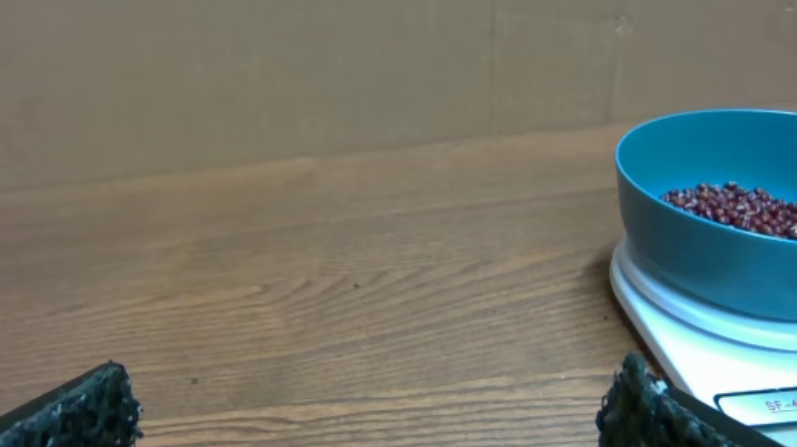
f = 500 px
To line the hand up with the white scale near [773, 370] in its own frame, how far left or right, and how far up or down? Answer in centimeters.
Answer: right 20.7, down 11.6
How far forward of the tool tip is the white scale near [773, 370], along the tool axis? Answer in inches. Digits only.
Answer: 5.0
